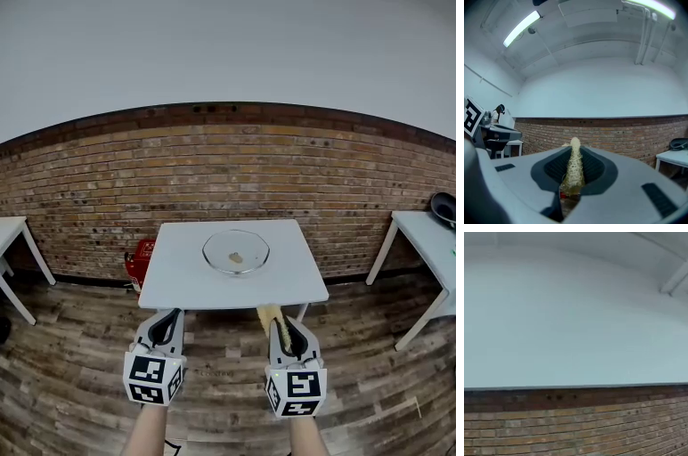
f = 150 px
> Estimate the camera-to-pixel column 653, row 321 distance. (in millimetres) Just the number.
1497
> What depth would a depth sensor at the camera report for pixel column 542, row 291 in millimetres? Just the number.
1344
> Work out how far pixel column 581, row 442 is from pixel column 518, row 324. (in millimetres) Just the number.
979
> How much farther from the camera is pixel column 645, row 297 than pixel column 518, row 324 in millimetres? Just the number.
546
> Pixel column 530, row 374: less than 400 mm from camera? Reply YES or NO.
NO.
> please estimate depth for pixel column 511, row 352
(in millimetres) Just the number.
1010
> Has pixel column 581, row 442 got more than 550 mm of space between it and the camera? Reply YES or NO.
YES.
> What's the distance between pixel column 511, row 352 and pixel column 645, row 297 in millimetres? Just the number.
1551
